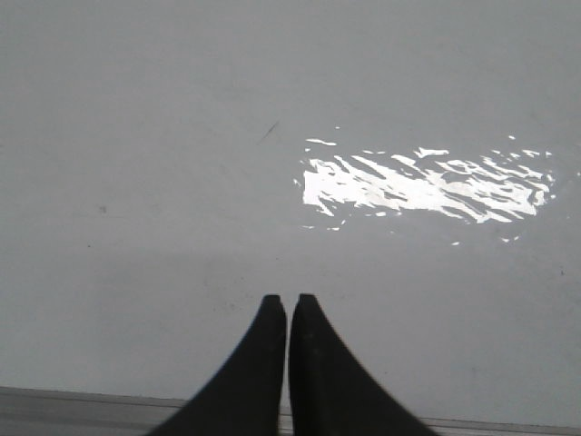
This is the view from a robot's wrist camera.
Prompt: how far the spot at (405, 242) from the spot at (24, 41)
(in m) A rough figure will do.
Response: About 0.23 m.

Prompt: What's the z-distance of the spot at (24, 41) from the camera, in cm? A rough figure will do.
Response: 25 cm from the camera.

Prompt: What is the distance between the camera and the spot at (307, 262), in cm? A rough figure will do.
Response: Estimated at 22 cm.

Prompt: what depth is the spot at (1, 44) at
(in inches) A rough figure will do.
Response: Close to 10 in.

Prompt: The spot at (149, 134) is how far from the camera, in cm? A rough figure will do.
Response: The depth is 24 cm.

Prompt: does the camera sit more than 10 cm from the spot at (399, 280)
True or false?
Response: True

